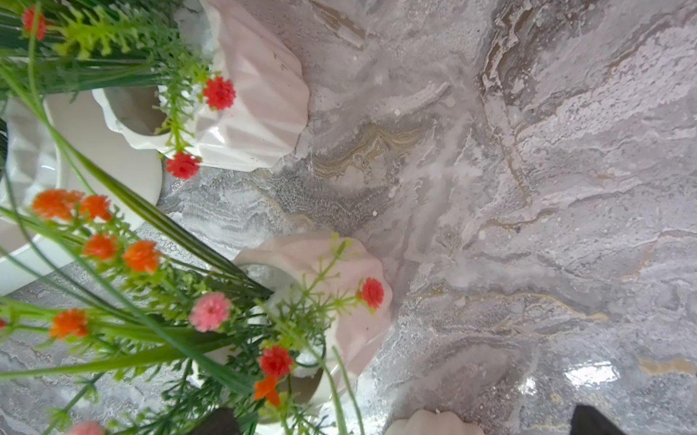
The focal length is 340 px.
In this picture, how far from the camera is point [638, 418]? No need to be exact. 7in.
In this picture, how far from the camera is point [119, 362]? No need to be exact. 4in.
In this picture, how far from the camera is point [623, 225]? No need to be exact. 7in.
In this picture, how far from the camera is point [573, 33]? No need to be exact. 7in.
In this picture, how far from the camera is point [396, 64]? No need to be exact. 9in.
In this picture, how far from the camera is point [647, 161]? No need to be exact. 7in.
